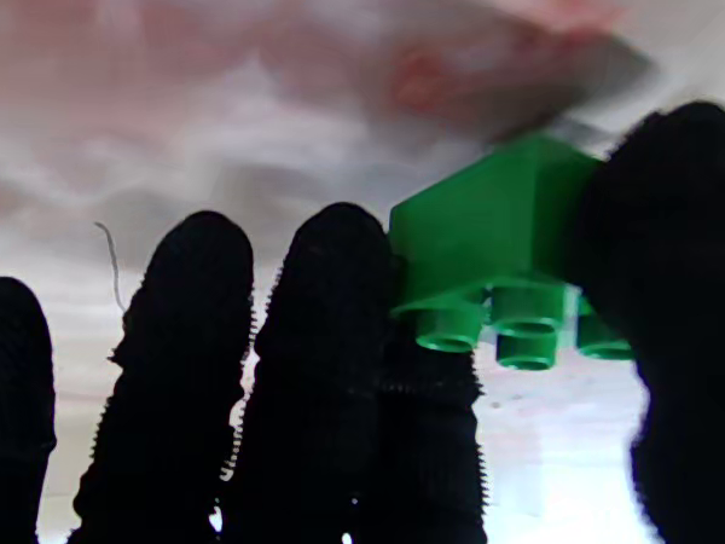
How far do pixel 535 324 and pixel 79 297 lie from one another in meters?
0.131

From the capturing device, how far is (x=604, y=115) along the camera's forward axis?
0.109 meters

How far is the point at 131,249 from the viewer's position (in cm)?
14.9

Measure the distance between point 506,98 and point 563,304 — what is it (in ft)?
0.100

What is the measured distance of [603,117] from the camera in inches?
4.30

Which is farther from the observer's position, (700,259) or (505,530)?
(505,530)

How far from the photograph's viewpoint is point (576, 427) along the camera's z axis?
43.8 cm

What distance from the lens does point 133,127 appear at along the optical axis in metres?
0.103

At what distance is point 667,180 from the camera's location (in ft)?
0.282

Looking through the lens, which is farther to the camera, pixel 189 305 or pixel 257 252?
pixel 257 252

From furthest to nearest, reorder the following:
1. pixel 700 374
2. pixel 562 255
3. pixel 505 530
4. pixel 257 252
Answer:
pixel 505 530 > pixel 257 252 > pixel 562 255 > pixel 700 374

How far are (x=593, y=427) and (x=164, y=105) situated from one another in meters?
0.400

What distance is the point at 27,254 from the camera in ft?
0.484

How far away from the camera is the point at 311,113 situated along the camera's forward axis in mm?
104

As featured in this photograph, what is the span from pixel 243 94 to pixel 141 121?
0.018 m

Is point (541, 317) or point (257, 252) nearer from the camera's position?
point (541, 317)

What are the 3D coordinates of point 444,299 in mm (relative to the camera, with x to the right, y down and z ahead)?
(12, 4, 103)

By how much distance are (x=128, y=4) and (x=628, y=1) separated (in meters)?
0.060

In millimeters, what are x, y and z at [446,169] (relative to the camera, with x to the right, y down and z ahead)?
(14, -17, 121)

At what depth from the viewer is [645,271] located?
7.9cm

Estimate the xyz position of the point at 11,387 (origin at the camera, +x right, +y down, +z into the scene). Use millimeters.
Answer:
(-56, 18, 97)

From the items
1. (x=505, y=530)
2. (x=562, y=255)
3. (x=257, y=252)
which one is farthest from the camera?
(x=505, y=530)
